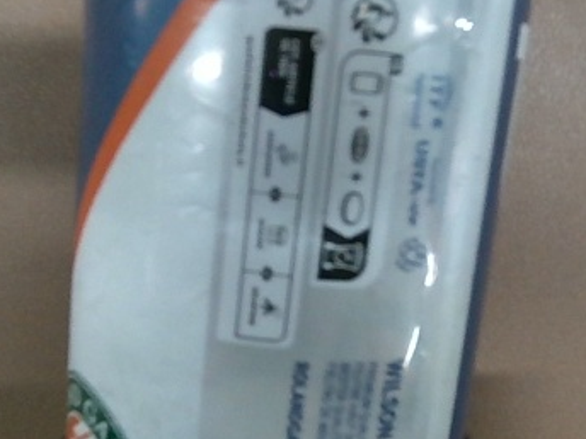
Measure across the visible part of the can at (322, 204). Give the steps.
True span: about 6.4 cm
Endpoints: (79, 195), (494, 211)
Apparent span = sqrt((494 - 79)^2 + (211 - 195)^2) = 415 px
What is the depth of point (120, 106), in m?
0.092
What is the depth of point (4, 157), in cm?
15.3
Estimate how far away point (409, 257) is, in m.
0.095
